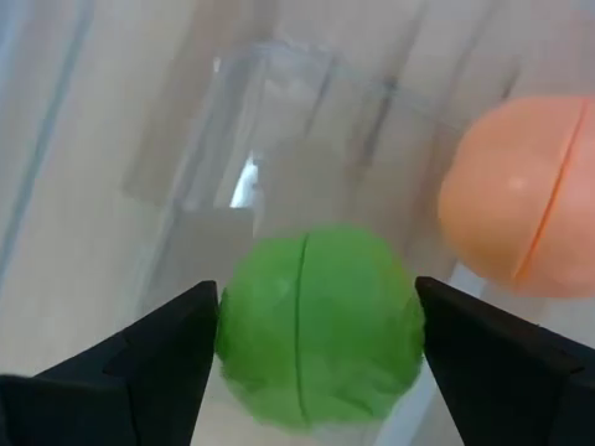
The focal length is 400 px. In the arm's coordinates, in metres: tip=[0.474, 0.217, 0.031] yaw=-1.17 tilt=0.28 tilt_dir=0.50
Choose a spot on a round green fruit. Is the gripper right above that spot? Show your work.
Round green fruit: at (319, 325)
Going straight down, the gripper lands at: (313, 297)
Gap right in the picture ≈ 0.000 m
Gap up in the picture ≈ 0.002 m
Picture right, in the arm's axes = (cos(yaw), sin(yaw)) = (cos(-1.17), sin(-1.17)) = (0.390, -0.921)
Picture up, in the arm's axes = (-sin(yaw), cos(yaw)) = (0.921, 0.390)
Move = gap right · picture right + gap up · picture up = 0.000 · (0.390, -0.921) + 0.002 · (0.921, 0.390) = (0.002, 0.001) m
Goal = tip + move = (0.474, 0.217) + (0.002, 0.001) = (0.476, 0.218) m
Length of the move = √(0.002² + 0.001²) = 0.002 m
Lined up (within 0.02 m)? 0.002 < 0.02, so yes
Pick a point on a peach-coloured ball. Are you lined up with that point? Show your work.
Peach-coloured ball: at (548, 196)
Going straight down, the gripper lands at: (313, 297)
Gap right in the picture ≈ 0.048 m
Gap up in the picture ≈ 0.026 m
Picture right, in the arm's axes = (cos(yaw), sin(yaw)) = (cos(-1.17), sin(-1.17)) = (0.390, -0.921)
Picture up, in the arm's axes = (-sin(yaw), cos(yaw)) = (0.921, 0.390)
Move = gap right · picture right + gap up · picture up = 0.048 · (0.390, -0.921) + 0.026 · (0.921, 0.390) = (0.043, -0.034) m
Goal = tip + move = (0.474, 0.217) + (0.043, -0.034) = (0.517, 0.183) m
Length of the move = √(0.043² + (-0.034)²) = 0.055 m
Lined up (within 0.02 m)? 0.055 ≥ 0.02, so no
